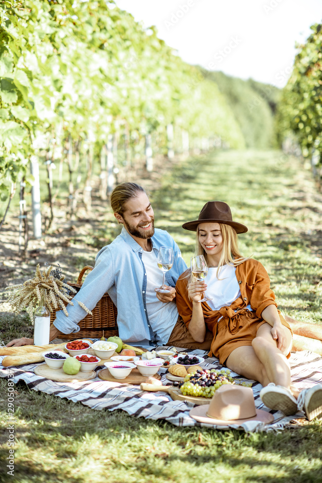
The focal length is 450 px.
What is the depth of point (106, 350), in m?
3.477
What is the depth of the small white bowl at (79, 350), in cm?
348.8
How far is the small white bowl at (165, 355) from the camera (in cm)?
357.0
